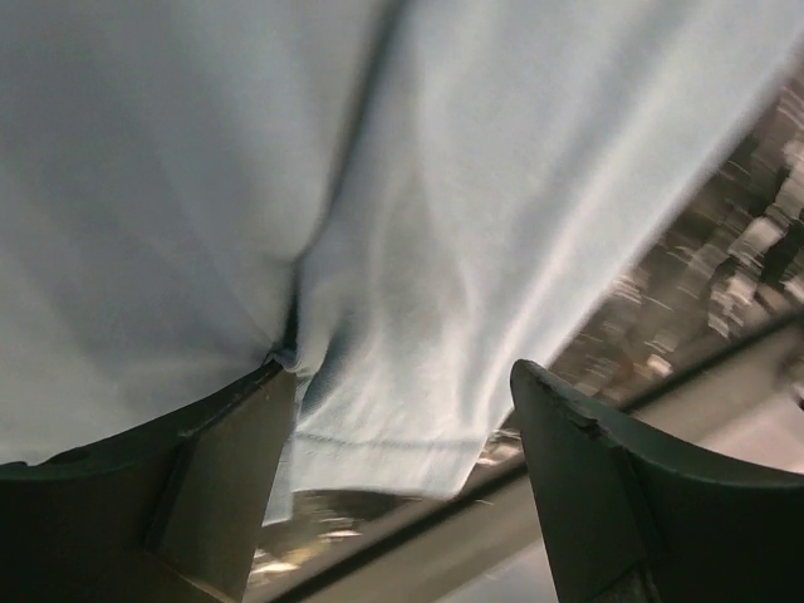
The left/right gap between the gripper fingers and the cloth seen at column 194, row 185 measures 1.7 inches to the left.
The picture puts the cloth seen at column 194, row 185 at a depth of 4.1 inches.
